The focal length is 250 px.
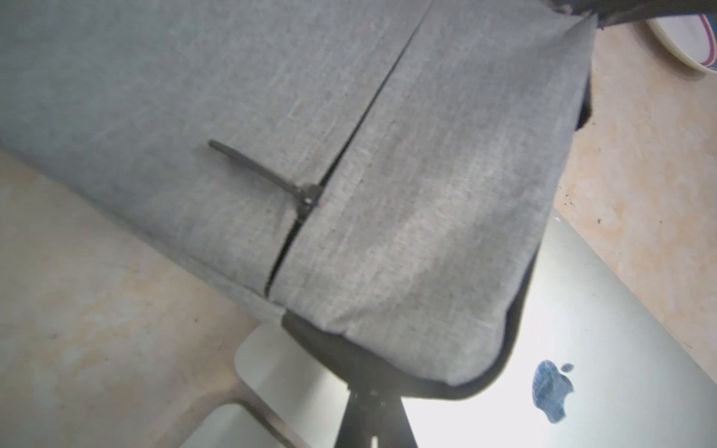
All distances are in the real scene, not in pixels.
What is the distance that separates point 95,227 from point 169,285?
0.042 m

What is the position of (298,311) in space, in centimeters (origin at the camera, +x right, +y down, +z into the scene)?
(-1.8, 2.0, 6.9)

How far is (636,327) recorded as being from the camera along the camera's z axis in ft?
0.597

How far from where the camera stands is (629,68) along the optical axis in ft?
0.913

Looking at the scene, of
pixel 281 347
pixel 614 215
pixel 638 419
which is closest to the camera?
pixel 281 347

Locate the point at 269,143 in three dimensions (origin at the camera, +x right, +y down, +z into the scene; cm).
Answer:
(-2.9, -2.5, 7.6)

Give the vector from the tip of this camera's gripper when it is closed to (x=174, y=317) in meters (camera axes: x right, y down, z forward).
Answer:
(-0.089, -0.013, 0.022)

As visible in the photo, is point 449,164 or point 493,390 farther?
point 493,390

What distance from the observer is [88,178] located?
0.231ft

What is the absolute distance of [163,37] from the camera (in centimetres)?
8.2

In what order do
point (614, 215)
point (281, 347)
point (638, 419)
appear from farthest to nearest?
1. point (614, 215)
2. point (638, 419)
3. point (281, 347)

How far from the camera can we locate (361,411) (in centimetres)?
7.0

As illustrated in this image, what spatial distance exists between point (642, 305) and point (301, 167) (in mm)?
269

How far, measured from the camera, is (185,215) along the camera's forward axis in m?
0.070

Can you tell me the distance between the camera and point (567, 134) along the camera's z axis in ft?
0.270

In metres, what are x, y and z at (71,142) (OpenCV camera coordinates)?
(-0.084, -0.024, 0.072)

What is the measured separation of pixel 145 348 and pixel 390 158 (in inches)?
5.18

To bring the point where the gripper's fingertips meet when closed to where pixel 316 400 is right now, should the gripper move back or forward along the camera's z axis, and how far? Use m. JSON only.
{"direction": "forward", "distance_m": 0.022}

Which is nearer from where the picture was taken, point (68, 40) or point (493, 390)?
point (68, 40)

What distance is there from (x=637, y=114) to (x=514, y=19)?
0.284 metres

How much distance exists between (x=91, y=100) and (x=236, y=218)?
5.7 cm

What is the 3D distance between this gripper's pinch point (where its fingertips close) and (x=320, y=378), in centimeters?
3.6

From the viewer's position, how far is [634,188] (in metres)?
0.231

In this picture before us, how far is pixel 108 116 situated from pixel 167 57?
2.5 cm

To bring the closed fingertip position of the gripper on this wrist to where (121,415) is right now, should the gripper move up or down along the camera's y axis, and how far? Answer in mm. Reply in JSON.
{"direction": "down", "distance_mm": 21}

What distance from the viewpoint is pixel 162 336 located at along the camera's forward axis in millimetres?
114

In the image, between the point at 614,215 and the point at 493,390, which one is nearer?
the point at 493,390
